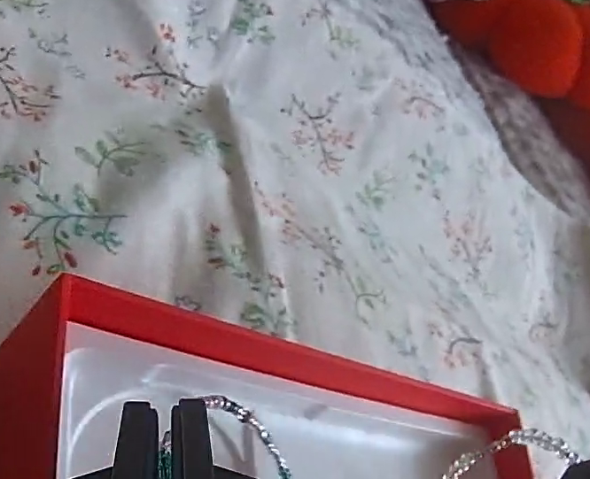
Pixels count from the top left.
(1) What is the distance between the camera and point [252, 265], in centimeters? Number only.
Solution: 26
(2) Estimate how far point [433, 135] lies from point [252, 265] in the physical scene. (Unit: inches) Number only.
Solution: 10
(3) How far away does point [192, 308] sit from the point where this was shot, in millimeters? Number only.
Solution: 224
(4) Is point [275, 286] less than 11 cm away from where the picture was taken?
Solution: No
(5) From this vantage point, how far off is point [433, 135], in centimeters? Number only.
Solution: 46
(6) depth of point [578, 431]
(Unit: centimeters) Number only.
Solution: 42
